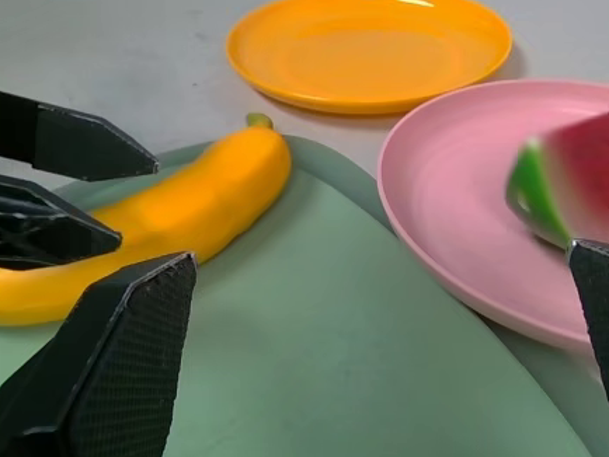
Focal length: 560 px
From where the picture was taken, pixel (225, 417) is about 19.5 cm away.
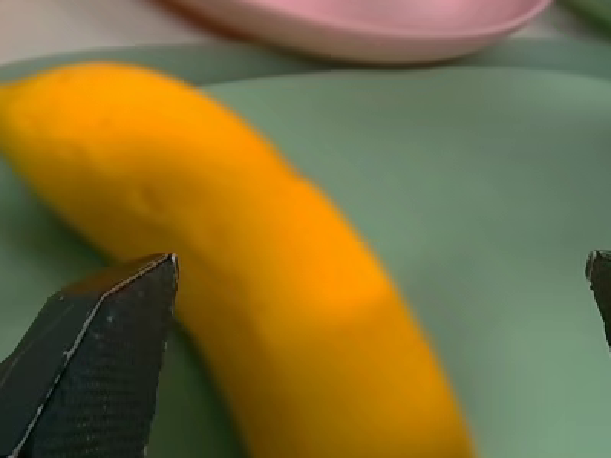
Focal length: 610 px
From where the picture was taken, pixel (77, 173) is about 12.7 cm away.
